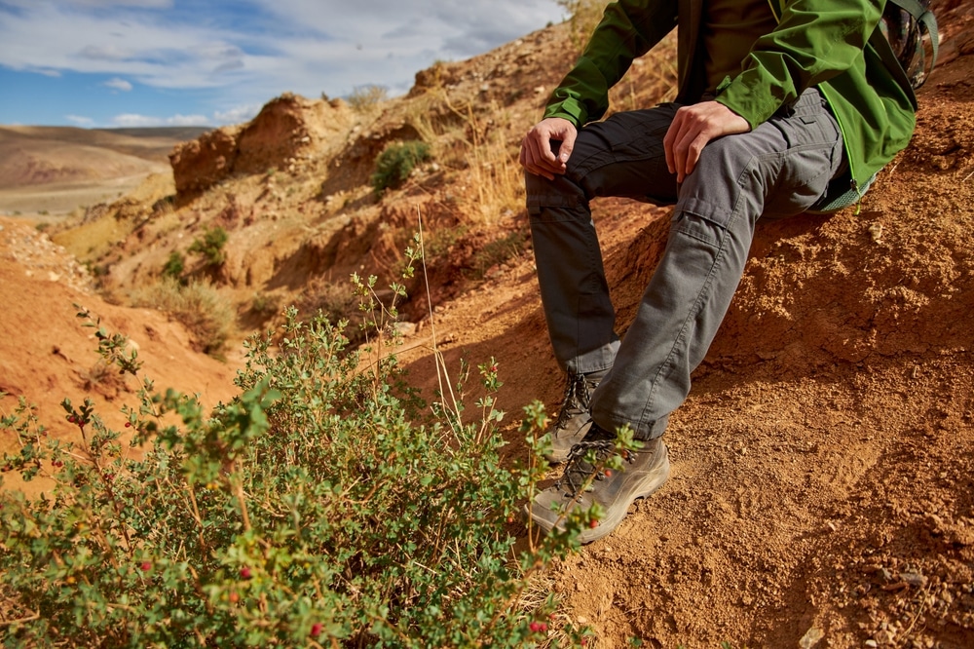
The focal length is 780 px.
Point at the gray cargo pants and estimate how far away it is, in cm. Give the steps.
Pixel: (690, 249)
Edges: (567, 369), (812, 89)
Size in pixels = √((812 - 567)² + (369 - 89)²) = 372 px
Actual size ≈ 69.3 cm
Depth = focal length · actual size / size in pixels = 780 · 69.3 / 372 = 145.3 cm
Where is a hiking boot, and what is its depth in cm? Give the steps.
Pixel: (603, 483)
Edges: (533, 518), (665, 450)
Size in pixels = √((665 - 533)² + (518 - 450)²) = 148 px
Actual size ≈ 28.8 cm
Depth = focal length · actual size / size in pixels = 780 · 28.8 / 148 = 151.8 cm
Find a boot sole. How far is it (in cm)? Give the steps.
Pixel: (618, 511)
Edges: (547, 532), (668, 474)
Size in pixels = √((668 - 547)² + (532 - 474)²) = 134 px
Actual size ≈ 26.3 cm
Depth = focal length · actual size / size in pixels = 780 · 26.3 / 134 = 153.1 cm
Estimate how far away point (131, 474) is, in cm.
143.6
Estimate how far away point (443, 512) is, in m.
1.292
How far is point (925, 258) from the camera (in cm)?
160.0
